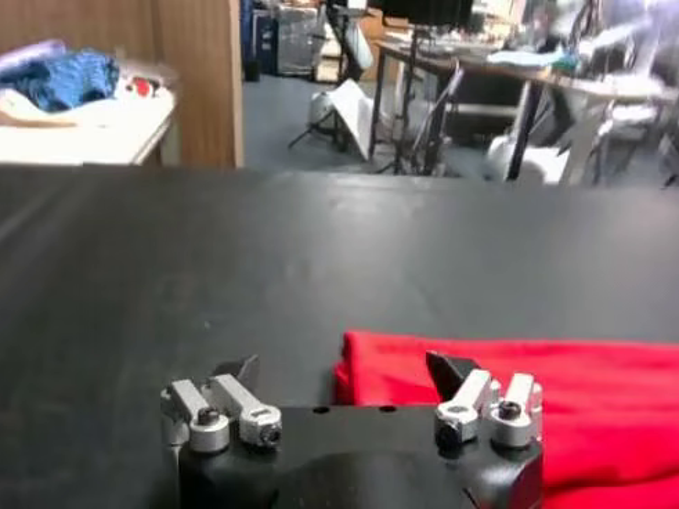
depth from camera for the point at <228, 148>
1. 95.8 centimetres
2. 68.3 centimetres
1
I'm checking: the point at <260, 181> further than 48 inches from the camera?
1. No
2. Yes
1
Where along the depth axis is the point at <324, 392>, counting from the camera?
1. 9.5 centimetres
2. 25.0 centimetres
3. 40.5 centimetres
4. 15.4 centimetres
2
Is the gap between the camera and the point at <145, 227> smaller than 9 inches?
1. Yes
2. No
2
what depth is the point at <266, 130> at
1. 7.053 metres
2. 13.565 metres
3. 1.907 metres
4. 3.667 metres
4
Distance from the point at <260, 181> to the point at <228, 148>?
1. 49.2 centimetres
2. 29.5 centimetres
1
